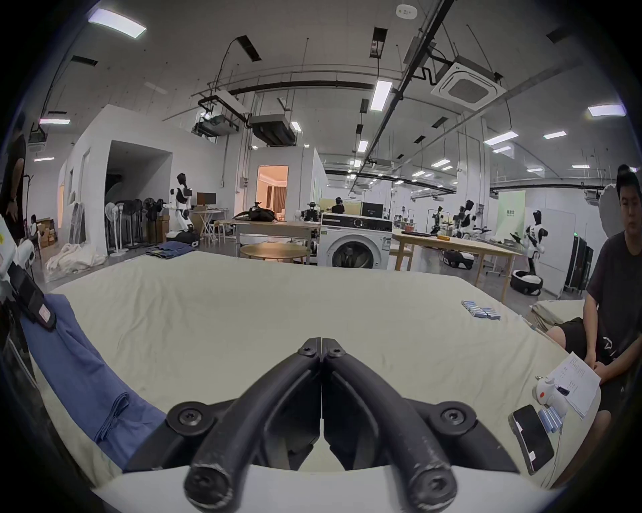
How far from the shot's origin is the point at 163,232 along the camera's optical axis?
12.066ft

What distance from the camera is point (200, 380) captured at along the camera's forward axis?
0.241 meters

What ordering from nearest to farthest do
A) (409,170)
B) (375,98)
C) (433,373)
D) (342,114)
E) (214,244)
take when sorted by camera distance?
(433,373)
(375,98)
(214,244)
(342,114)
(409,170)

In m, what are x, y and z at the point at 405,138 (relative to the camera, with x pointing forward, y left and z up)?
(7.311, -4.019, 5.592)

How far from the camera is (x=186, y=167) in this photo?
13.381 ft

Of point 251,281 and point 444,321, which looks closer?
point 444,321

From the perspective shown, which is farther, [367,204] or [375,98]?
[367,204]

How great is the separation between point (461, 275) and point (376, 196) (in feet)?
17.962

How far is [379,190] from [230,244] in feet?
20.828

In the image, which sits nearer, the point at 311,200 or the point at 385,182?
the point at 311,200

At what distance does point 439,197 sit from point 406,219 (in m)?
1.882

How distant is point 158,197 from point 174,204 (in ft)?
5.600

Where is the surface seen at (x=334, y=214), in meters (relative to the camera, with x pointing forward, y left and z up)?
(1.485, -0.108, 0.332)

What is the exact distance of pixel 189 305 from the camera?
1.529 feet

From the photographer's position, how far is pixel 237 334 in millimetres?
391

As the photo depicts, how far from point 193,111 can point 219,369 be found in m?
7.054

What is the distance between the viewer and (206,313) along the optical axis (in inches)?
17.58

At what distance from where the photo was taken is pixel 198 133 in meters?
4.319

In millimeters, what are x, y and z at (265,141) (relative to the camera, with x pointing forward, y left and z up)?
(5422, 1828, 3828)

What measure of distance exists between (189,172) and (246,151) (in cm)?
222.0

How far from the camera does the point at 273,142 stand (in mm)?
5538

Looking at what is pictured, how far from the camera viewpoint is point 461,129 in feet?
14.899

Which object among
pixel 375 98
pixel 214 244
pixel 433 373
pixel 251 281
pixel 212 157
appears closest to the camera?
pixel 433 373
